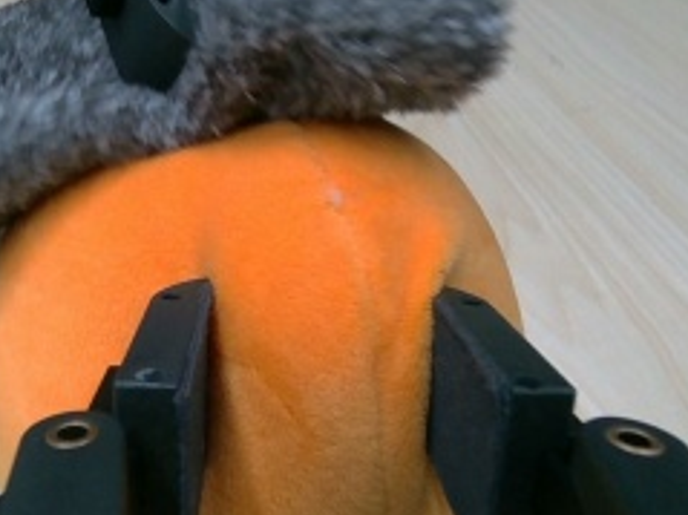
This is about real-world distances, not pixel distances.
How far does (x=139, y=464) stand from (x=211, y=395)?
0.020 meters

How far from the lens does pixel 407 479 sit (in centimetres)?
8.5

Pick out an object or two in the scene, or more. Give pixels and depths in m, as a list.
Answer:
- orange plush ball [277,372]: 0.084 m

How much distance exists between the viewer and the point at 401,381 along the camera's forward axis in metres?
0.087

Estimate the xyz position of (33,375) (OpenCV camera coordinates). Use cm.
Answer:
(-4.9, 1.8, 9.2)

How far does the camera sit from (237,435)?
0.272 feet

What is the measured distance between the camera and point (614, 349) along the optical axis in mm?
229

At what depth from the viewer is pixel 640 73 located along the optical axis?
365mm

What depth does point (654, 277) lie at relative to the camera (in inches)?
10.12

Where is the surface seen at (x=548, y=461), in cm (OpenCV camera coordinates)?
(2.2, 2.3, 7.2)

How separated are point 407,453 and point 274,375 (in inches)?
0.82

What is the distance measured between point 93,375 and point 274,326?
3.0 centimetres

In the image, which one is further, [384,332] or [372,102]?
[372,102]

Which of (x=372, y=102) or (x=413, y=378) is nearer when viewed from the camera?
(x=413, y=378)

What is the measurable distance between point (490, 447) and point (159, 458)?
37 millimetres

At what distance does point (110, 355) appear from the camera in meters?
0.090

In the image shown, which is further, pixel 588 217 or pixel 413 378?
pixel 588 217

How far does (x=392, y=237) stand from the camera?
9.4cm
